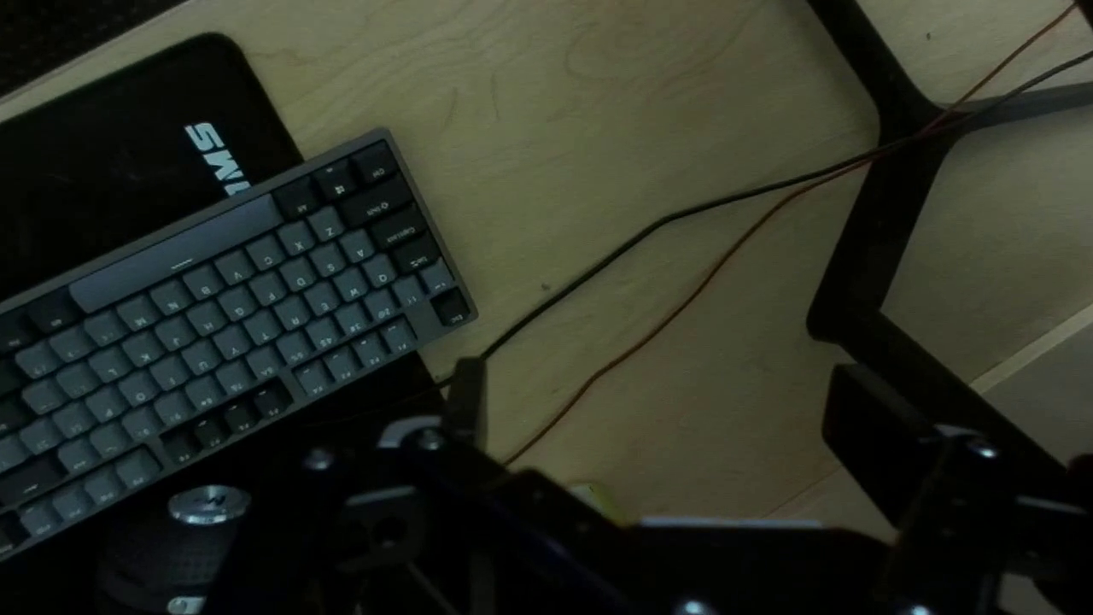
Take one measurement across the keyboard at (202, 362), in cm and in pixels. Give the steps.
Real span: about 12.7 cm
Edges: (141, 239), (240, 438)
Span in pixels = sqrt((240 - 141)^2 + (438 - 239)^2) = 222 px
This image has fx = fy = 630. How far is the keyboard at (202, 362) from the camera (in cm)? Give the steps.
Depth = focal length * real span / span in pixels = 630 * 12.7 / 222 = 36.0 cm
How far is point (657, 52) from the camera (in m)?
0.415
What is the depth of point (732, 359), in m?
0.521
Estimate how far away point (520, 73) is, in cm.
39.4
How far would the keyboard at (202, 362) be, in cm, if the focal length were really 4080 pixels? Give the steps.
Depth = focal length * real span / span in pixels = 4080 * 12.7 / 222 = 233.4 cm
